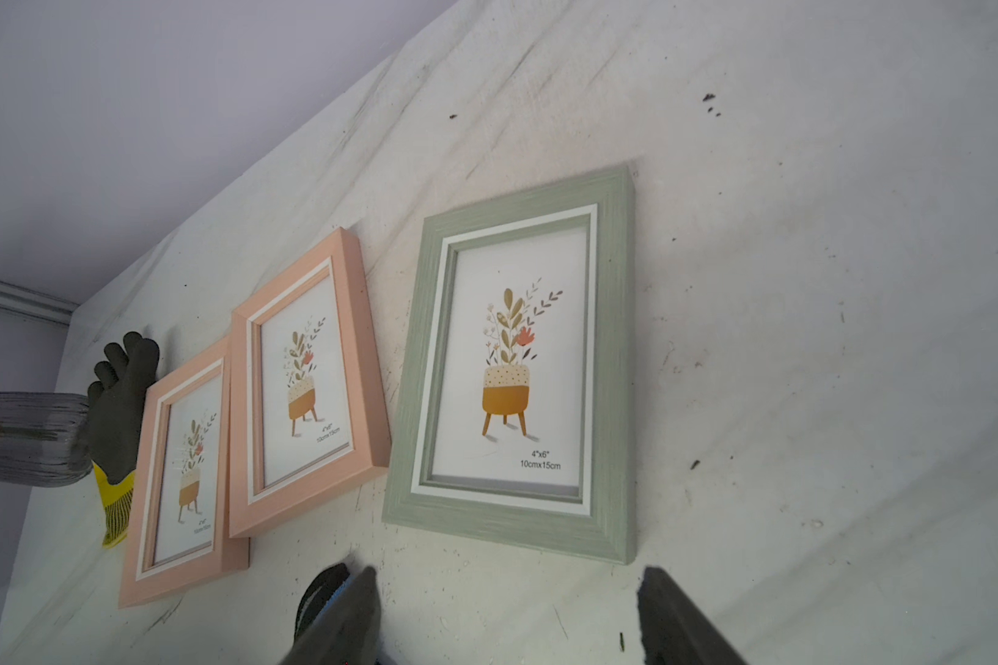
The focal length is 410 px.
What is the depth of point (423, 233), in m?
0.311
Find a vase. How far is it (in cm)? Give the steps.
Position in the image: (505, 380)
Endpoints: (506, 365), (506, 423)
Size in pixels = 423 - 365 = 58 px
Physical size ≈ 3.4 cm
Distance from the camera = focal length · physical size / size in pixels = 410 · 3.4 / 58 = 24.0 cm
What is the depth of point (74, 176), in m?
0.494
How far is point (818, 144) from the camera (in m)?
0.208
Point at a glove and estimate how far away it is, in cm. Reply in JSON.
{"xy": [126, 375], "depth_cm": 45.0}
